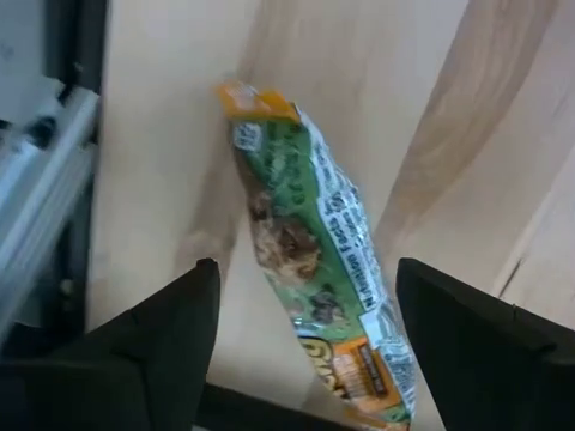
How much is the distance from the spot at pixel (x=211, y=174) to the green-and-gold bar located at (x=319, y=269) (centimeters)? Answer in JSON. -> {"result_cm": 4.7}
Which sits closer to the camera, the spot at pixel (x=423, y=277) or the spot at pixel (x=549, y=289), in this frame? Answer in JSON. -> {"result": "spot at pixel (x=423, y=277)"}
Which object has the greater depth, the spot at pixel (x=230, y=320) or the green-and-gold bar located at (x=319, y=269)? Answer in JSON. -> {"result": "spot at pixel (x=230, y=320)"}
